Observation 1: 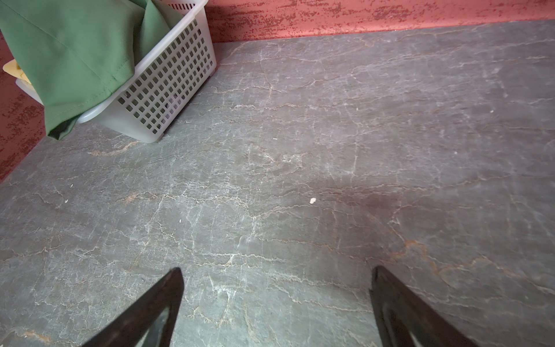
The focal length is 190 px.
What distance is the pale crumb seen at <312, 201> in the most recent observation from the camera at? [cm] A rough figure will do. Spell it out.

twenty-two centimetres

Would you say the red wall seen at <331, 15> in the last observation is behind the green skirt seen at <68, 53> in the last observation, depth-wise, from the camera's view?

yes

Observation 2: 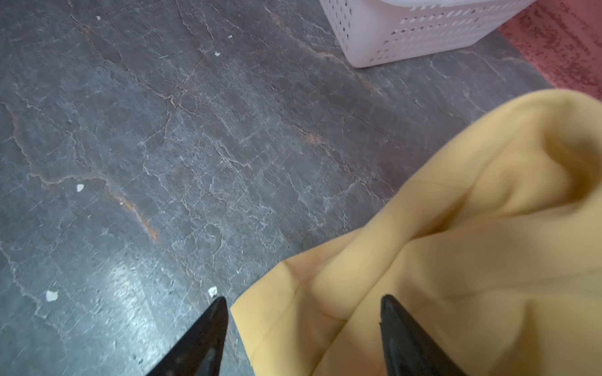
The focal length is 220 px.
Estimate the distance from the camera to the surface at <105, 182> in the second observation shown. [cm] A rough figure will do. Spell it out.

twenty centimetres

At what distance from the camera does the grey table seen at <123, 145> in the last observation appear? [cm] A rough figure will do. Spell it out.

twenty-one centimetres

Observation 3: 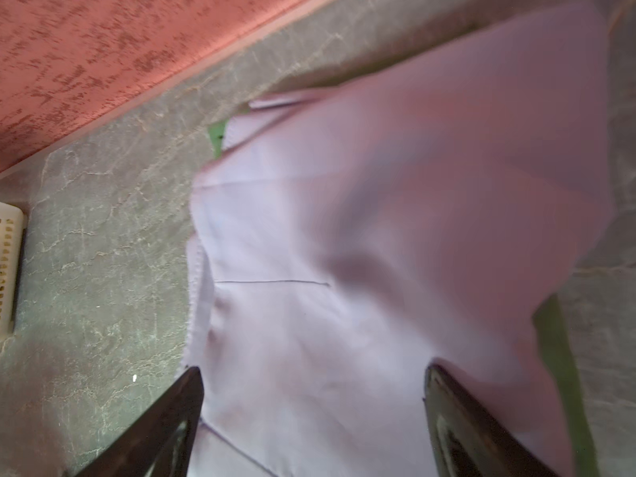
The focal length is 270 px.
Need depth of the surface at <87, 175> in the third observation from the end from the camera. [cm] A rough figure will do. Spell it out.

thirty-five centimetres

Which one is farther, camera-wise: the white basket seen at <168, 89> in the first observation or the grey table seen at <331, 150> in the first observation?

the white basket

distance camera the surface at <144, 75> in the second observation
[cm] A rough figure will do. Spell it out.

twenty-three centimetres

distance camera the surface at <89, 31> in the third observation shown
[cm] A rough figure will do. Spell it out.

twenty-three centimetres

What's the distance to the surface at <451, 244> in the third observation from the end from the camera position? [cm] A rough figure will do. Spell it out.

seventeen centimetres

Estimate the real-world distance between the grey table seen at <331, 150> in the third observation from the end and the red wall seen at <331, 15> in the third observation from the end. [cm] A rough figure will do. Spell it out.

twenty-five centimetres

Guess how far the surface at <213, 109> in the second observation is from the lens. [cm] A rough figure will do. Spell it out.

twenty-three centimetres

